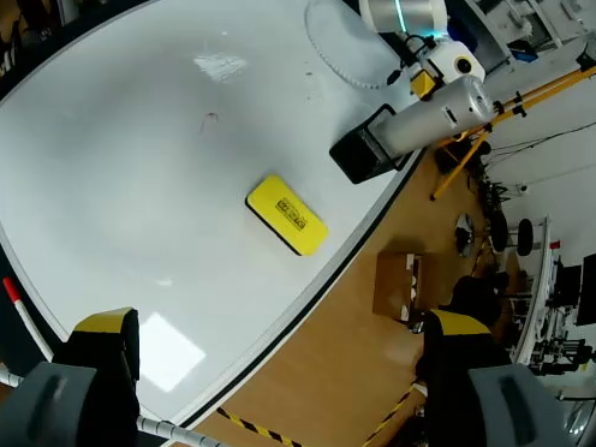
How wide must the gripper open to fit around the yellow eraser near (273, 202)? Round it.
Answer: about 0.05 m
